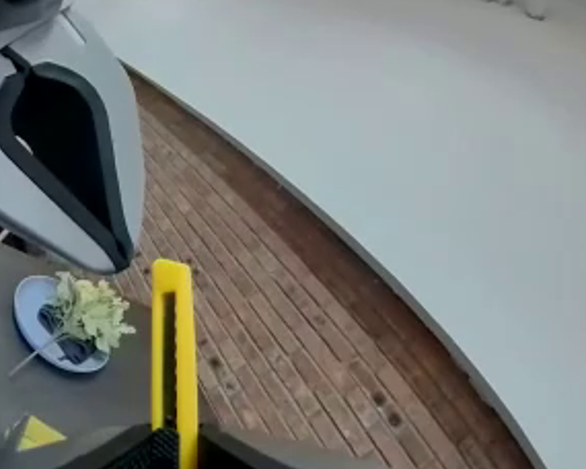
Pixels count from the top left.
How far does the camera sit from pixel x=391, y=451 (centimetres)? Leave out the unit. 81.2
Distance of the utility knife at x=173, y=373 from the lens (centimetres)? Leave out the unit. 10.2
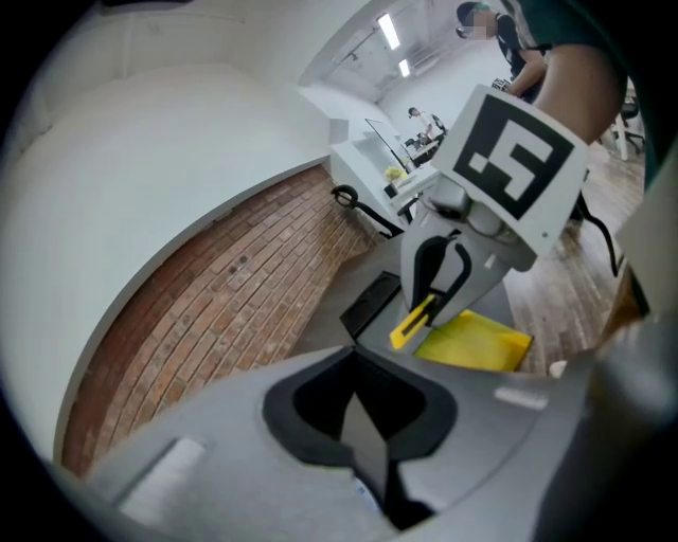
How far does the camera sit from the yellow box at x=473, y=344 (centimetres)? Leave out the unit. 23.6
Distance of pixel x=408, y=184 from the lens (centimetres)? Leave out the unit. 147.3
